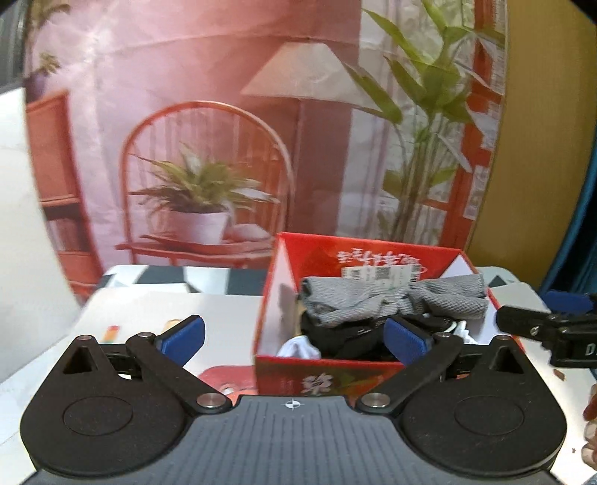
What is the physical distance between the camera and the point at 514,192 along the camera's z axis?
0.558 metres

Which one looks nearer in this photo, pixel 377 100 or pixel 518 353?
pixel 518 353

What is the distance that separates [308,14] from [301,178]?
362 mm

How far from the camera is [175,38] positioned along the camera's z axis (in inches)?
15.91

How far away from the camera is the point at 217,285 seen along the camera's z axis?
51.5 cm

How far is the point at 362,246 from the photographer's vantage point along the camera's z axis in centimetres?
42.1

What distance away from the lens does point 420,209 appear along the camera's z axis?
0.639 meters

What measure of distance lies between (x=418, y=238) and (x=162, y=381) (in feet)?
2.344

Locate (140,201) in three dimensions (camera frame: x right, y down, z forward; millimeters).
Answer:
(-372, -121, 594)

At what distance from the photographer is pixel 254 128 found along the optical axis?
52.8 cm

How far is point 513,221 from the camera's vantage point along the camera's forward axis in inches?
23.16

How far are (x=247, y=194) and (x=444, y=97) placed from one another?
0.501 meters

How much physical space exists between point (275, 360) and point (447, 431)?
0.202m

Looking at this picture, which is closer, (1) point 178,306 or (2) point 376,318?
(2) point 376,318

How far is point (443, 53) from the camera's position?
431 millimetres

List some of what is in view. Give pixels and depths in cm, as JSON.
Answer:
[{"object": "red box", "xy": [269, 321], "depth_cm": 29.0}, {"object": "grey knitted cloth", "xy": [396, 300], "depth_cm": 36.9}, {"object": "printed backdrop", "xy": [209, 149], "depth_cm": 54.6}]

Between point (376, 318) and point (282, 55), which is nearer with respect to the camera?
point (376, 318)

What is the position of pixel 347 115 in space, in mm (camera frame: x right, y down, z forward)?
(107, -279, 521)
